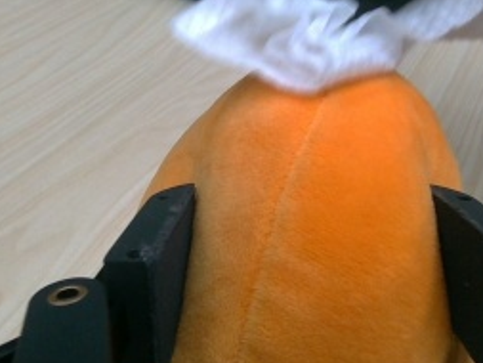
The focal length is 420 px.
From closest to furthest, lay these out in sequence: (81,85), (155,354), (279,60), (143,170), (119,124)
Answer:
(155,354) < (279,60) < (143,170) < (119,124) < (81,85)

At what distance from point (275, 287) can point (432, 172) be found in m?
0.051

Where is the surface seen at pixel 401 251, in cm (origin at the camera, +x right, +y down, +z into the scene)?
(3.1, 1.3, 7.7)

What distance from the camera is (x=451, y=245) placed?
3.19 inches

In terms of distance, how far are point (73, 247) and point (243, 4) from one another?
0.500ft

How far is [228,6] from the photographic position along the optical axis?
0.108m

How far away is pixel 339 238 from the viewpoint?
0.076 metres

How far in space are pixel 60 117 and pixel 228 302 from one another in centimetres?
23.6

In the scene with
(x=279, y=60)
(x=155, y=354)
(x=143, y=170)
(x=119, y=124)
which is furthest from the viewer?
(x=119, y=124)

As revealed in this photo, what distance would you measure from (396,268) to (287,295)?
0.84 inches

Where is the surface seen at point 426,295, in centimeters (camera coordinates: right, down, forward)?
(3.6, 2.2, 7.7)

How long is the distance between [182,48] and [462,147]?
21.3cm

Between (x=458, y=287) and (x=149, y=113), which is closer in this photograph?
(x=458, y=287)

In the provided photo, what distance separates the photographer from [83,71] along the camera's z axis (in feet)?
1.007

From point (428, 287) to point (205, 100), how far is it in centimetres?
22.5

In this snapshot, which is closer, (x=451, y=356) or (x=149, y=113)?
(x=451, y=356)

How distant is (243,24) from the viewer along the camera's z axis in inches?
4.19

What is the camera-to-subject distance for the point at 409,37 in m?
0.110

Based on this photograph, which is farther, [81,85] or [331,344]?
[81,85]

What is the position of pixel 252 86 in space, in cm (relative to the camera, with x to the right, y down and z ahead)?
(0.3, -2.2, 9.8)

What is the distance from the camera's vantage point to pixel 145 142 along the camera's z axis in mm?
256

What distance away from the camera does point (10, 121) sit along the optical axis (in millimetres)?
273

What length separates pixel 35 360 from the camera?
5.2cm
